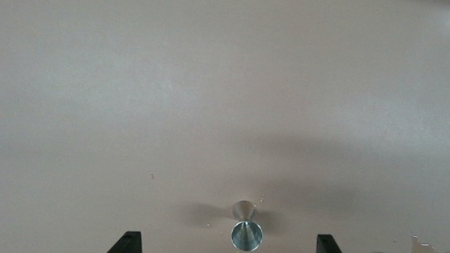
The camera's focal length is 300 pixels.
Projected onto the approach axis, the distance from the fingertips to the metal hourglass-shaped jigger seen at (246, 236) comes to 0.295 m.
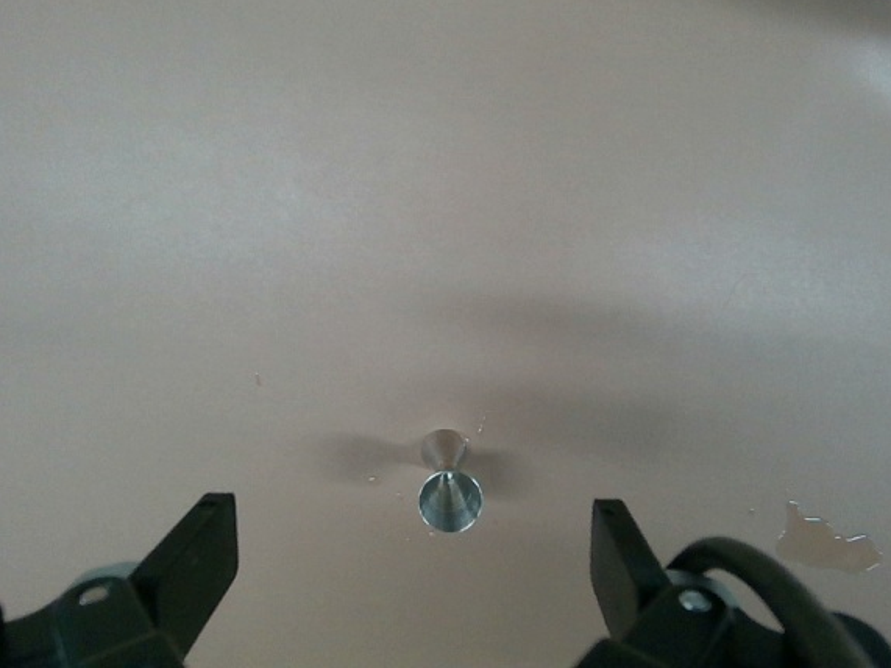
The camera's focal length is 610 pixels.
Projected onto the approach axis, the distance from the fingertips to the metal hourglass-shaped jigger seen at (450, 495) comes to 0.297 m.
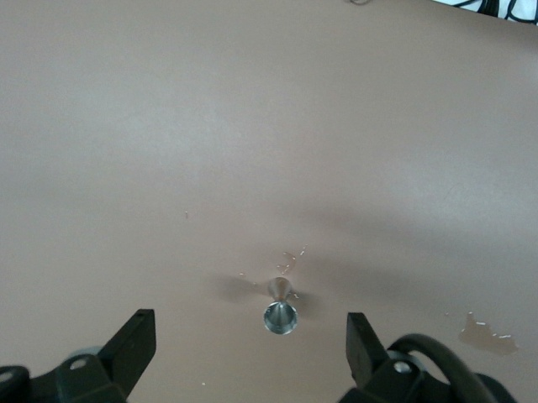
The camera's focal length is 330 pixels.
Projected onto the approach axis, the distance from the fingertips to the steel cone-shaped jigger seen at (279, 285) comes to 0.396 m.
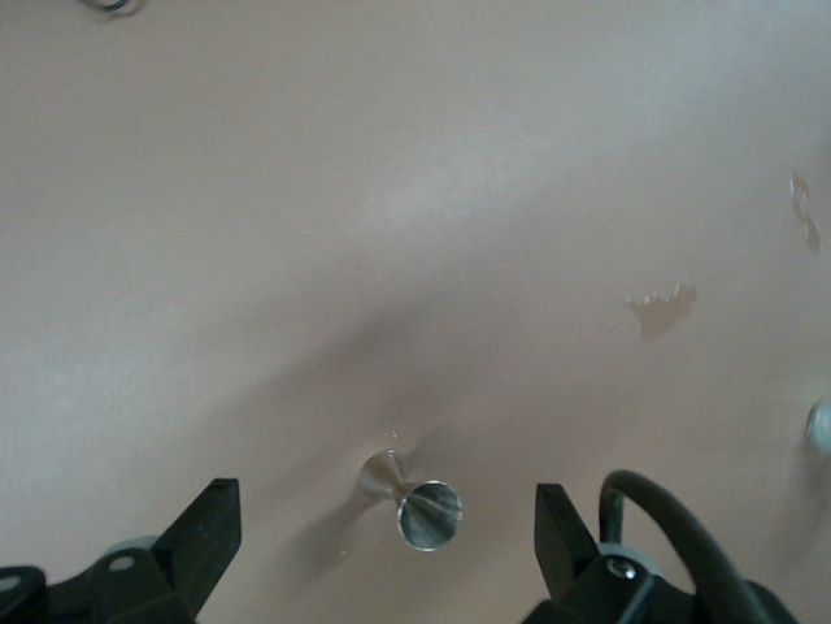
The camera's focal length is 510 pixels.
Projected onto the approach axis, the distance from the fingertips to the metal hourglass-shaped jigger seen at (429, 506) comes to 0.197 m.
